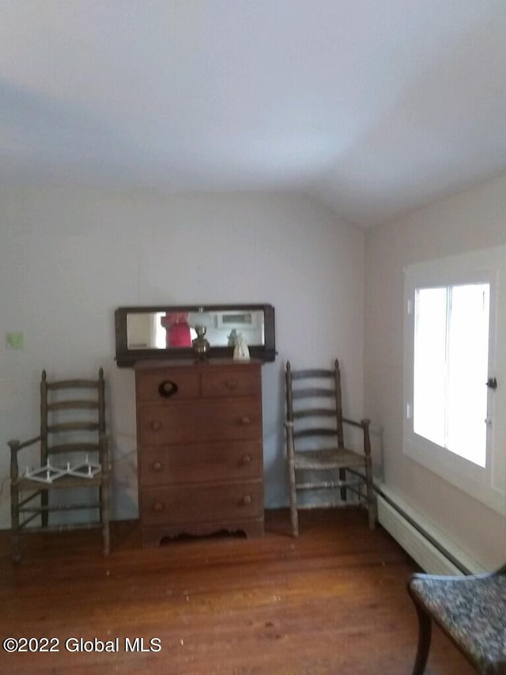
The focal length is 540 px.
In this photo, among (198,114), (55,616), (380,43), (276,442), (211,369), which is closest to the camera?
(380,43)

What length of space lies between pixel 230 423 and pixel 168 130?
1598mm

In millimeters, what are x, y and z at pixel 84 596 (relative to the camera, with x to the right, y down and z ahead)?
(-792, 1219, 2566)

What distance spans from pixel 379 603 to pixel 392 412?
1.10m

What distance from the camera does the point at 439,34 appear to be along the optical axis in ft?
4.54

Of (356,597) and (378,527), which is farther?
(378,527)

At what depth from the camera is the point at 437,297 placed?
2.67m

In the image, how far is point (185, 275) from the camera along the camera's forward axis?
342 centimetres

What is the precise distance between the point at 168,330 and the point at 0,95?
5.81 ft

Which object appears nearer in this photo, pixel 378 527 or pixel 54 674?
pixel 54 674

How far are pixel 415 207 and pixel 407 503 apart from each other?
1.59m

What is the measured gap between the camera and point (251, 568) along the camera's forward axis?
9.17 feet

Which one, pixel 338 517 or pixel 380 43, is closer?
pixel 380 43

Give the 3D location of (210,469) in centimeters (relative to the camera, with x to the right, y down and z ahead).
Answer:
(-24, 74, 306)

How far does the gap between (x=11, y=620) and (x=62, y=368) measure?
4.71 ft

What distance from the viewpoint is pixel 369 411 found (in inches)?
140

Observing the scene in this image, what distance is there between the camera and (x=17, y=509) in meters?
2.93

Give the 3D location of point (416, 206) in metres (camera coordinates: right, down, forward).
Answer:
(0.83, -0.67, 2.78)

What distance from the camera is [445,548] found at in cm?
247

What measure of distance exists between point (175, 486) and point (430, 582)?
161 cm

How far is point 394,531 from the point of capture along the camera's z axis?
9.83 feet

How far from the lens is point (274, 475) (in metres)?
3.59

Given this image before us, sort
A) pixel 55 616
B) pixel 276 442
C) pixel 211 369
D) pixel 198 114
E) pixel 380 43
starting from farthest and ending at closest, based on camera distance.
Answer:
1. pixel 276 442
2. pixel 211 369
3. pixel 55 616
4. pixel 198 114
5. pixel 380 43
